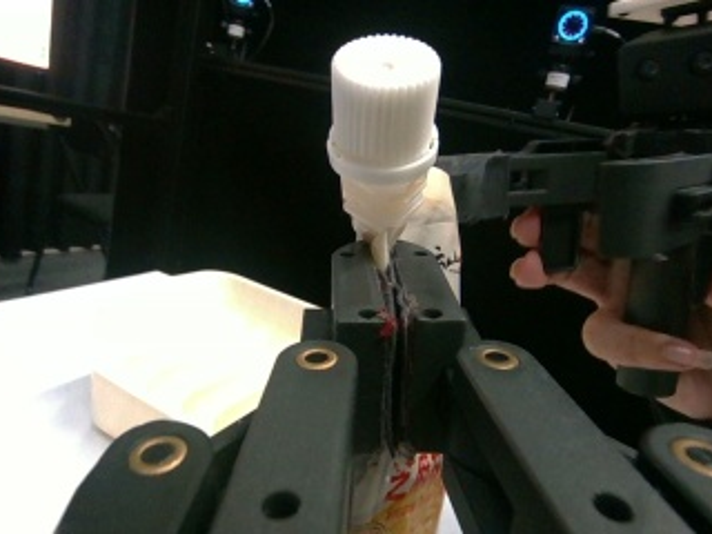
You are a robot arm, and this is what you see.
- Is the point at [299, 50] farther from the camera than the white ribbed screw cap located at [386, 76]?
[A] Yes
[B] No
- [A]
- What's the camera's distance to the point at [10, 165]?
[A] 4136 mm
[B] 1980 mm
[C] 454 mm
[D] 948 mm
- [B]
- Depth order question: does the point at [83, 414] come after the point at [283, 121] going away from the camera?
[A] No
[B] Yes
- [A]
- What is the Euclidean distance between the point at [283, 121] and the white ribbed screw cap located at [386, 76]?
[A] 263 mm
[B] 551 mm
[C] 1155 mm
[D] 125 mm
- [C]
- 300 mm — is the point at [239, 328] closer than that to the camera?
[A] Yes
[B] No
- [B]
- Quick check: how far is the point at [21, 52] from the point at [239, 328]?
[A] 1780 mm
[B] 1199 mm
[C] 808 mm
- [A]
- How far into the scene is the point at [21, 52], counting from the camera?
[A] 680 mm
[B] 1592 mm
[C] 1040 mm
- [B]
